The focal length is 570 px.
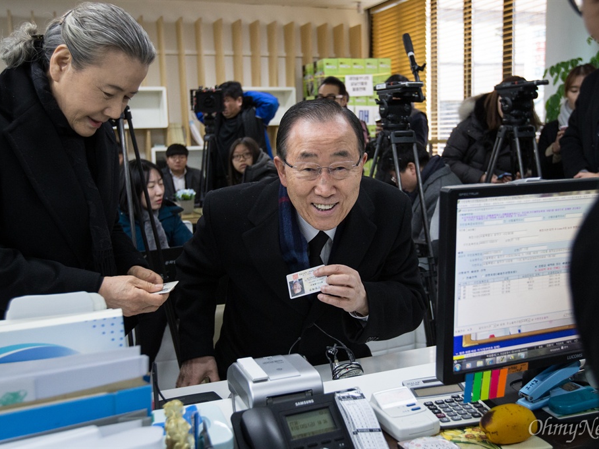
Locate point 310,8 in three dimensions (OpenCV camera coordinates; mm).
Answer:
(157, -3197, 8405)

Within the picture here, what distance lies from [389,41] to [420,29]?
0.91 m

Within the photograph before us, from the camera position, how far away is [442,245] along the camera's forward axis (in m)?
0.96

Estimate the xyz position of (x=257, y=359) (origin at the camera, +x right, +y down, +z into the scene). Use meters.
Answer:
(-0.08, 0.26, 1.09)

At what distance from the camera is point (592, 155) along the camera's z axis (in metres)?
2.94

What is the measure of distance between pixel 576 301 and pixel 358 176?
2.95 ft

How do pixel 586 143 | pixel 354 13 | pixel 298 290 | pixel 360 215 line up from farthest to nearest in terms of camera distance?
pixel 354 13 → pixel 586 143 → pixel 360 215 → pixel 298 290

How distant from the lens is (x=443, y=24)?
7055 mm

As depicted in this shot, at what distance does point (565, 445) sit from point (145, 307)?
35.3 inches

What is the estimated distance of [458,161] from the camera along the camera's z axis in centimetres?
389

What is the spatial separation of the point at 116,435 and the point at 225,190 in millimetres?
971

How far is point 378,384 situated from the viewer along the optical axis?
1.26m

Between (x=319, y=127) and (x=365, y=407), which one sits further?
(x=319, y=127)

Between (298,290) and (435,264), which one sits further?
(435,264)

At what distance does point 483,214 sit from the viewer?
0.98 metres

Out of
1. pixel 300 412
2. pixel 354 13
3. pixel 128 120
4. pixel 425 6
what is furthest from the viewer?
pixel 354 13

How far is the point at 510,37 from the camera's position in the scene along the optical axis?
6.04 m

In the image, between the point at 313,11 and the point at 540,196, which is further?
the point at 313,11

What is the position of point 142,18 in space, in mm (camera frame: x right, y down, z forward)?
(-2023, -2656, 7340)

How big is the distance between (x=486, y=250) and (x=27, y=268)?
0.97m

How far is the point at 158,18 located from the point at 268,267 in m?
6.73

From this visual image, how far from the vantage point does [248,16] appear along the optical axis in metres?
8.10

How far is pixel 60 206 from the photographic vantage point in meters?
1.41
